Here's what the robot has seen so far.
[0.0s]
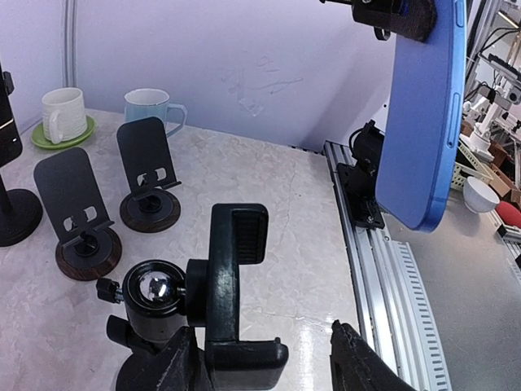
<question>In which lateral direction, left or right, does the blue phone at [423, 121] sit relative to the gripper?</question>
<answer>From what I can see, right.</answer>
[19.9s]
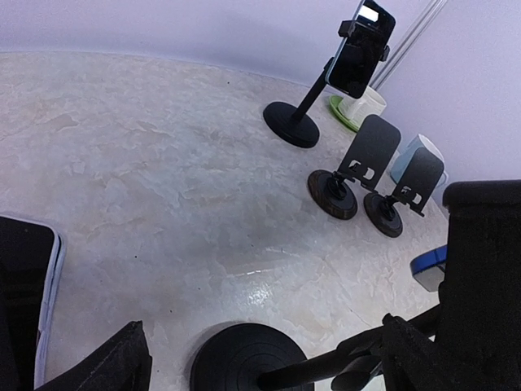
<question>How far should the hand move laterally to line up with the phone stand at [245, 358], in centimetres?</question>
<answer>From here, 1.4 cm left.</answer>
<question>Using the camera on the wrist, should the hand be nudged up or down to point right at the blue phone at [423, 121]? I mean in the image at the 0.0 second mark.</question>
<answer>Move up in the image.</answer>
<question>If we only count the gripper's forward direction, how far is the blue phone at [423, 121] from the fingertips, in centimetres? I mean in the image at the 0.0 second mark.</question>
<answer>Roughly 3.8 cm.</answer>
